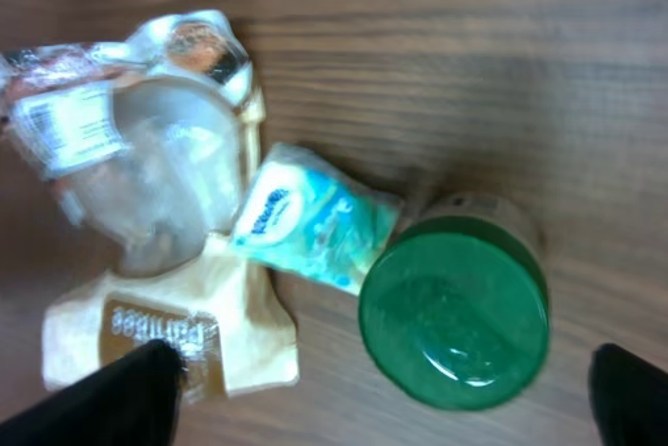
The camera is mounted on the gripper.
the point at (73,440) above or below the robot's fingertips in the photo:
below
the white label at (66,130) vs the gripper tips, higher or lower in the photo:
higher
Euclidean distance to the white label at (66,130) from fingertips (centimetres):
22.4
